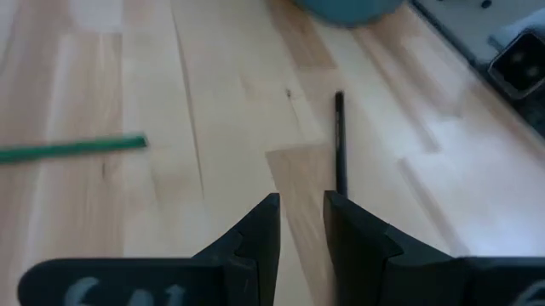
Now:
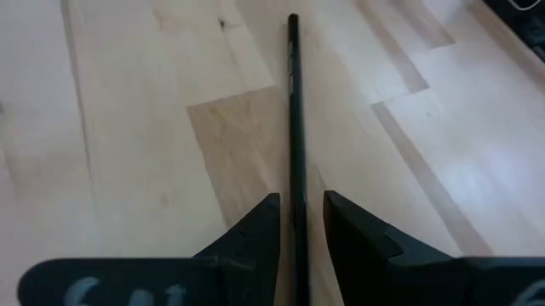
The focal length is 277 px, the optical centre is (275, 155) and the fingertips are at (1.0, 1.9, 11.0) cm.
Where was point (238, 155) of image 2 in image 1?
[300, 189]
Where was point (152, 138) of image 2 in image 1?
[241, 171]
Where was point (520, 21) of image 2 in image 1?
[519, 105]
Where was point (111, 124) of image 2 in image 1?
[215, 159]
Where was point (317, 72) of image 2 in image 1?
[356, 133]
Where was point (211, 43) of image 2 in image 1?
[281, 108]
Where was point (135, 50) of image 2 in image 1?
[229, 109]
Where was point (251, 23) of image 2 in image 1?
[309, 95]
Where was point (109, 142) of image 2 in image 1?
[214, 171]
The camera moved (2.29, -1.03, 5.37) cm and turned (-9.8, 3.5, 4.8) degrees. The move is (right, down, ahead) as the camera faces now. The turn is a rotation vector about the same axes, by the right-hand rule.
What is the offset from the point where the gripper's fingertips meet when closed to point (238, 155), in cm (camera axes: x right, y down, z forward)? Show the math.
Same point in image 1: (300, 189)
Lens distortion: small
With the camera's turn undone = (300, 189) rotated by (9.8, -3.5, -4.8) degrees = (284, 140)
Parallax in x = 284 − 238 = 46 px
Pixels from centre = 284 − 275 = 9 px
Depth = (focal length × move right − pixels from centre × move ahead) ÷ parallax = (277 × 2.29 − 9 × 5.37) ÷ 46 = (634.33 − 48.33) ÷ 46 = 586 ÷ 46 = 12.7 cm
Right of the camera = (x − centre x) × depth ÷ focal length = (238 − 275) × 12.7 ÷ 277 = -1.7 cm
Down from the camera = (y − centre y) × depth ÷ focal length = (155 − 155) × 12.7 ÷ 277 = 0.0 cm
From the fingertips = (right, down, depth) − fingertips = (-1.7, 0.0, 12.7) − (1.0, 1.9, 11.0) = (-2.7, -1.9, 1.7) cm
Is that point where the fingertips would close? no
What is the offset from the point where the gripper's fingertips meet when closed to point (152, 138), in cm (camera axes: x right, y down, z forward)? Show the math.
Same point in image 1: (241, 171)
Lens distortion: small
With the camera's turn undone = (241, 171) rotated by (9.8, -3.5, -4.8) degrees = (223, 127)
Parallax in x = 223 − 152 = 71 px
Pixels from centre = 223 − 275 = -52 px
Depth = (focal length × move right − pixels from centre × move ahead) ÷ parallax = (277 × 2.29 − (-52) × 5.37) ÷ 71 = (634.33 − (-279.24)) ÷ 71 = 913.57 ÷ 71 = 12.9 cm
Right of the camera = (x − centre x) × depth ÷ focal length = (152 − 275) × 12.9 ÷ 277 = -5.7 cm
Down from the camera = (y − centre y) × depth ÷ focal length = (138 − 155) × 12.9 ÷ 277 = -0.8 cm
From the fingertips = (right, down, depth) − fingertips = (-5.7, -0.8, 12.9) − (1.0, 1.9, 11.0) = (-6.7, -2.7, 1.9) cm
Is that point where the fingertips would close? no
